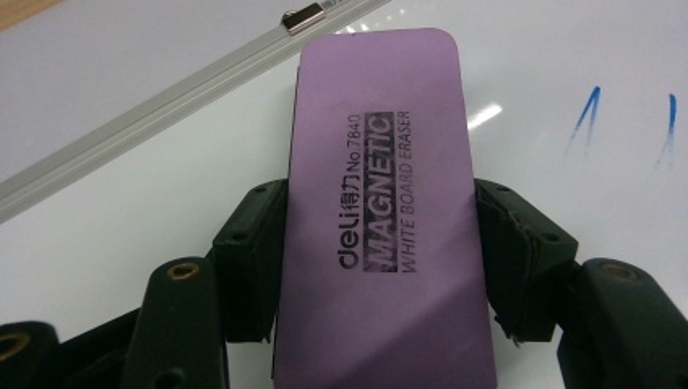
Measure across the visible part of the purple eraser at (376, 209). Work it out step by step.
Actual size ≈ 4.4 cm
Endpoints: (288, 209), (474, 209)
Size in pixels = 474 - 288 = 186 px
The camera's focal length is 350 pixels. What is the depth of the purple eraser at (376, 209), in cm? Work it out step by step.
Distance from the camera = focal length · actual size / size in pixels = 350 · 4.4 / 186 = 8.3 cm
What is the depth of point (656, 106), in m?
0.12
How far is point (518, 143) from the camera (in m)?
0.12
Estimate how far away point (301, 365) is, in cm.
7.5
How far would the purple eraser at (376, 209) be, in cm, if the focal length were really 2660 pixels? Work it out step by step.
Distance from the camera = focal length · actual size / size in pixels = 2660 · 4.4 / 186 = 62.9 cm
